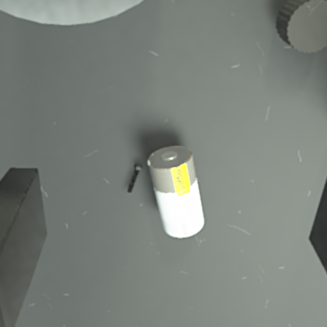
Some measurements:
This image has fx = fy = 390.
Query: For this image, determine the depth of the cap near 307,23. Tell me briefly.
Result: About 19.0 cm.
Query: Tell me the distance from the viewpoint to the battery near 176,190. Tell me briefly.
Result: 22.4 cm from the camera.
Query: What's the depth of the spot at 131,321 in this frame? Tell me briefly.
Result: Close to 31.5 cm.
